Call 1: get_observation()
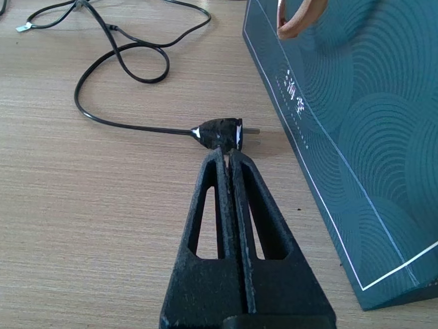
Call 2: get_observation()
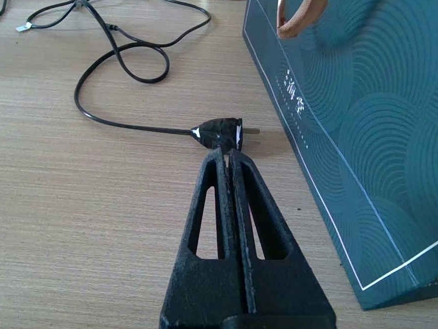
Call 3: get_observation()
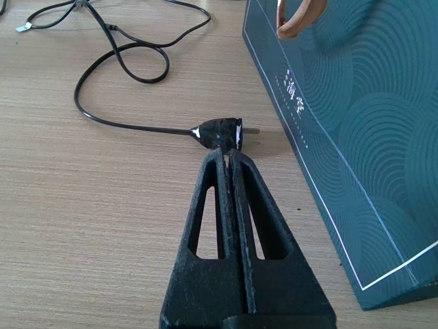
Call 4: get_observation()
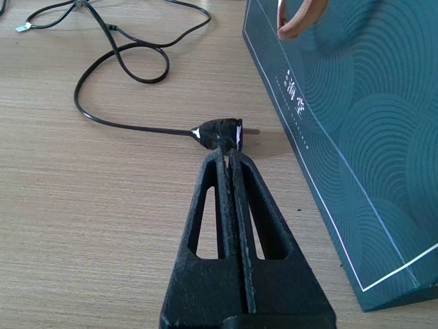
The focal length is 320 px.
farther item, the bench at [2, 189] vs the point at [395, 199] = the bench at [2, 189]
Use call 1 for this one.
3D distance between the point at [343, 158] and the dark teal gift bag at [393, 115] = 6 centimeters
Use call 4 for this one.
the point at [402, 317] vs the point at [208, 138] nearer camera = the point at [402, 317]
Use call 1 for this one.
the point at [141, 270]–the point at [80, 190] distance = 9 centimeters
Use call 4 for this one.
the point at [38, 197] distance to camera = 25 centimeters
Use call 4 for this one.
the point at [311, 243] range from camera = 25 centimeters
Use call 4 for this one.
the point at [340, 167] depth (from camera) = 22 centimeters
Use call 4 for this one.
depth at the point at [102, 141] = 28 centimeters
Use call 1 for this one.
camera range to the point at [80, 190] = 25 centimeters
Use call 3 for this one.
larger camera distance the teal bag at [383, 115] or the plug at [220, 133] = the plug
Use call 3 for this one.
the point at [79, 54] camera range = 36 centimeters
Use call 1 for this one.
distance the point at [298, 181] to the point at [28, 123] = 25 centimeters
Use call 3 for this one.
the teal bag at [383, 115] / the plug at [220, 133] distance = 13 centimeters
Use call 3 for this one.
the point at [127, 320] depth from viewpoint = 20 centimeters
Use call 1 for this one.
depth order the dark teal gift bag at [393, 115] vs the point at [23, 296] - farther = the point at [23, 296]
